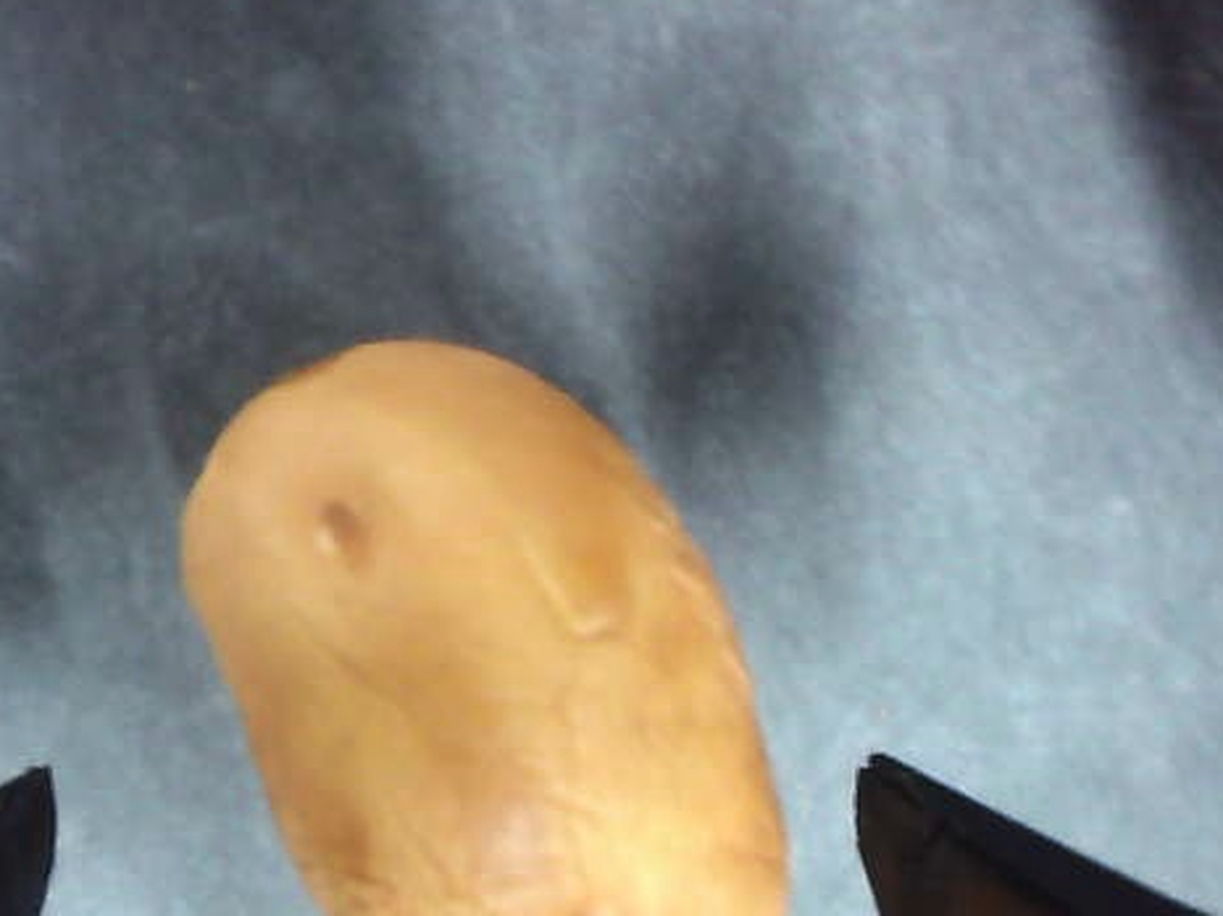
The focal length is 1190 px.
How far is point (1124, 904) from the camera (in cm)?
9.6
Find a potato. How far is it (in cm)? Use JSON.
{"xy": [493, 719], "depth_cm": 11.5}
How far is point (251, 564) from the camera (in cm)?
12.8
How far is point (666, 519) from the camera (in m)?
0.13
